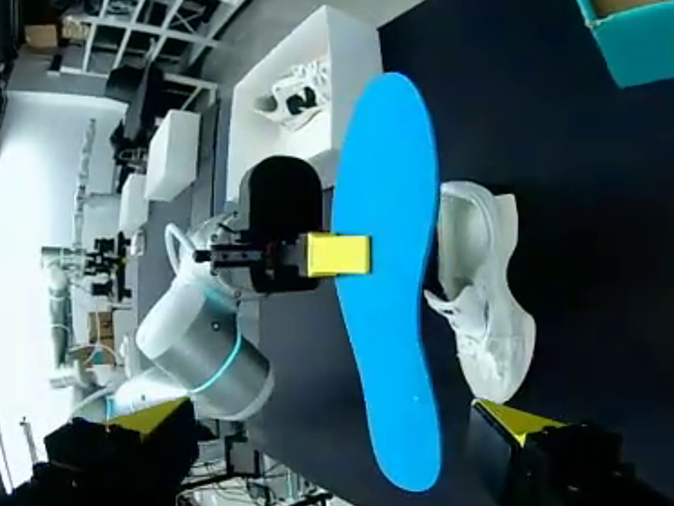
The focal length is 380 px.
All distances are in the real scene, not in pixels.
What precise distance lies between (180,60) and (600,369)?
5.10m

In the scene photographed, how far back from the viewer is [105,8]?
2618 millimetres

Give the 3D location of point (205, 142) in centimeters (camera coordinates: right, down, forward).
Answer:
(-52.7, -44.8, 142.6)

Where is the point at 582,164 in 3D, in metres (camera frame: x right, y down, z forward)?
(0.310, -0.115, 0.401)

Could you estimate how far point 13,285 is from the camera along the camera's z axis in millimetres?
3164

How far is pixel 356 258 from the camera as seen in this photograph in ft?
0.72

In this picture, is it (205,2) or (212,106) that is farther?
(205,2)

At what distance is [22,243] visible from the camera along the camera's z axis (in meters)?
3.27

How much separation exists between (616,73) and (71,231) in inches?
186.30

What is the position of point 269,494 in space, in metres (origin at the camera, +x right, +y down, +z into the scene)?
(-0.378, 1.341, 1.793)

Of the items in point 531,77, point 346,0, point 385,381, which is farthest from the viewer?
point 346,0

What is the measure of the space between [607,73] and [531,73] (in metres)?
0.12

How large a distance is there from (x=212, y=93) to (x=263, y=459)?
334.9 centimetres

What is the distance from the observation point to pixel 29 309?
324.9 cm

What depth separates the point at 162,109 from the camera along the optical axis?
3.33 meters

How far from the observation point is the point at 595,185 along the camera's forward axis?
389 mm

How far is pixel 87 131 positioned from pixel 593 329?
4.30m

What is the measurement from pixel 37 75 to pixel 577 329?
217.33 inches

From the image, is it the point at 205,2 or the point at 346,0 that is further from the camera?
the point at 205,2

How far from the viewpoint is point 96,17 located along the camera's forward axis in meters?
2.70

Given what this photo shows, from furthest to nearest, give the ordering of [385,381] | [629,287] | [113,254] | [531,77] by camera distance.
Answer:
[113,254]
[531,77]
[629,287]
[385,381]

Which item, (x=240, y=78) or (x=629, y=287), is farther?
(x=240, y=78)

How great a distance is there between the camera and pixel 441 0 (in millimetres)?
566
